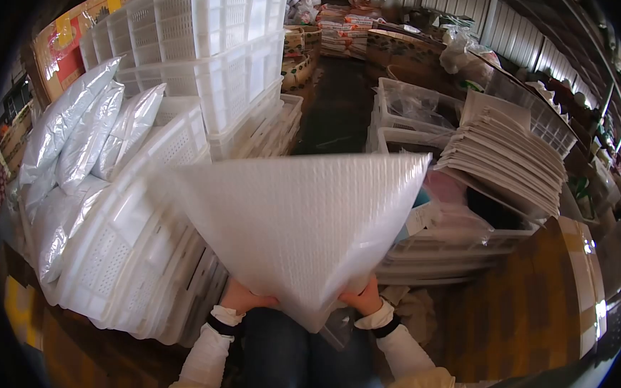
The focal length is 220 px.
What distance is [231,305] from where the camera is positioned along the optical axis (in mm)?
328

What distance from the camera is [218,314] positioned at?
1.077 feet

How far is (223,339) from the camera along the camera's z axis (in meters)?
0.31

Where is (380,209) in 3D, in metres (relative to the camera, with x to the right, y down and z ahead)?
(0.071, 0.016, 0.216)

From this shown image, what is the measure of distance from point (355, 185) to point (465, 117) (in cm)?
80.8

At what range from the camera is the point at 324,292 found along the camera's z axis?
0.25m

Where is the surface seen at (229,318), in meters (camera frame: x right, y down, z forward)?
(-0.146, 0.219, 0.325)

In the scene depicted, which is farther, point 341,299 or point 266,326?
point 266,326

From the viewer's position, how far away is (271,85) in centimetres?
62.1

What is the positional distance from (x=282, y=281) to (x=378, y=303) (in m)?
0.23

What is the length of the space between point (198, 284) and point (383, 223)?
427 millimetres

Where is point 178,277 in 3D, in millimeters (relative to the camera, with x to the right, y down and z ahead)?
(-265, 165, 358)

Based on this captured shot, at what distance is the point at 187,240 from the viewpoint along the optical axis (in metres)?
0.37

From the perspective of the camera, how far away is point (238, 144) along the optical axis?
51.7 centimetres

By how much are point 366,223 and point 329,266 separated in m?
0.06

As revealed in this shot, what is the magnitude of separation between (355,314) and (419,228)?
0.22 m

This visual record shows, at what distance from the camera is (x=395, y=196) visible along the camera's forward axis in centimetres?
21.4

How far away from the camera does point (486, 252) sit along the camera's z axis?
436mm

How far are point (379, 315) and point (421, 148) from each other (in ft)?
1.79
